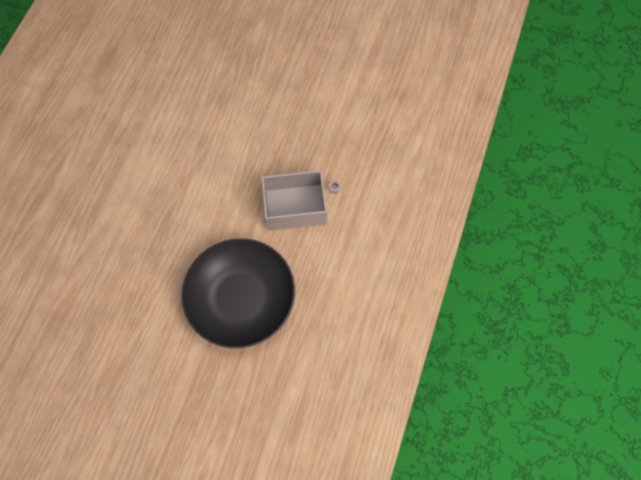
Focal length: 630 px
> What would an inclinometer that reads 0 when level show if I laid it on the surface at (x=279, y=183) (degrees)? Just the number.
90
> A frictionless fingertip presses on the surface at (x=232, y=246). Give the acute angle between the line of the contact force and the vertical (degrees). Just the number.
51
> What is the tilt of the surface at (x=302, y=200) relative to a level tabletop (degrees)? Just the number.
0
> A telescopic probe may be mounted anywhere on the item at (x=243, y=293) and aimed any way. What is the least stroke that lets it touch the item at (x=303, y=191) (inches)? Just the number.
1.3
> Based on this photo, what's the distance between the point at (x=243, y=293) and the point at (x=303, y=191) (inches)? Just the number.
7.9
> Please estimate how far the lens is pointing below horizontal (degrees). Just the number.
70
